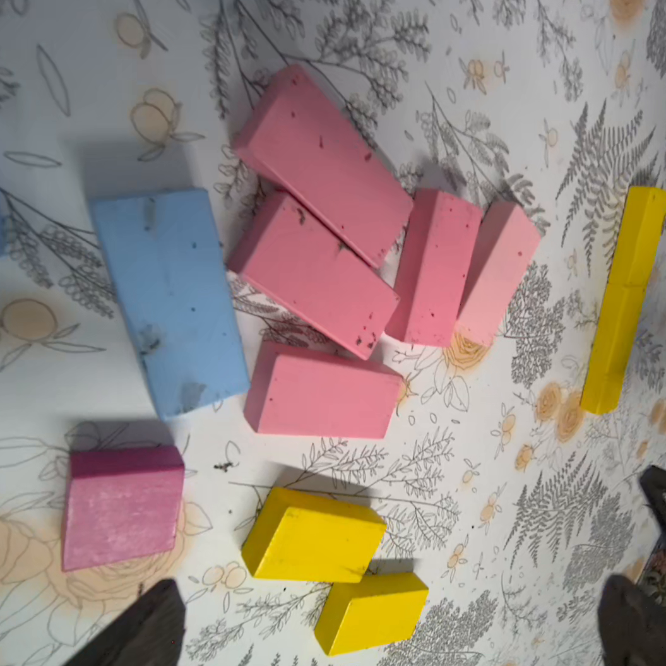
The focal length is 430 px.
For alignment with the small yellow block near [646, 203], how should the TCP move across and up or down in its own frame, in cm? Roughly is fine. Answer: right 17 cm and up 5 cm
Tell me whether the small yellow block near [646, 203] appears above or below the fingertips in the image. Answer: above
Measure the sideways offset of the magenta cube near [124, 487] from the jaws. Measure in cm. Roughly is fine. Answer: left 8 cm
